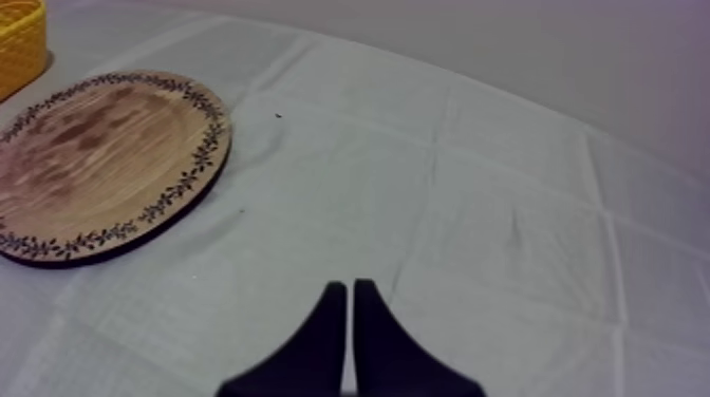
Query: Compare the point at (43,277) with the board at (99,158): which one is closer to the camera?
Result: the point at (43,277)
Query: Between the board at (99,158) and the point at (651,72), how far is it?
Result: approximately 74 cm
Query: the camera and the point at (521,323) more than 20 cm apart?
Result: yes
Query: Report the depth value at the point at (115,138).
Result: approximately 34 cm
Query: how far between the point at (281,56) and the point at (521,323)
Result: approximately 43 cm
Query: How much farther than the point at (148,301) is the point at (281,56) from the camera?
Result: approximately 27 cm
